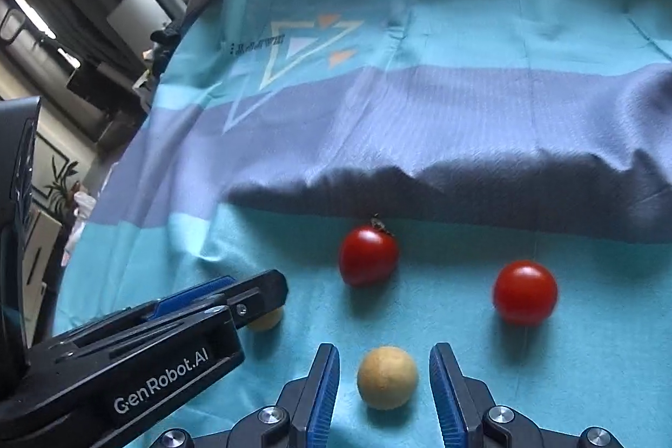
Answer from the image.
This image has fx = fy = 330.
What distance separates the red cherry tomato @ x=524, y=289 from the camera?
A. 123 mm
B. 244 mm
A
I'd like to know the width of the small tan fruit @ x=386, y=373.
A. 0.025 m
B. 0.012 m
A
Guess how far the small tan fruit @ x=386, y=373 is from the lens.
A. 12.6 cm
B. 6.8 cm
A
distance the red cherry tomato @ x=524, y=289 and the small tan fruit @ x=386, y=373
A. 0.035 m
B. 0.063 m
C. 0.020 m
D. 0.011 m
B
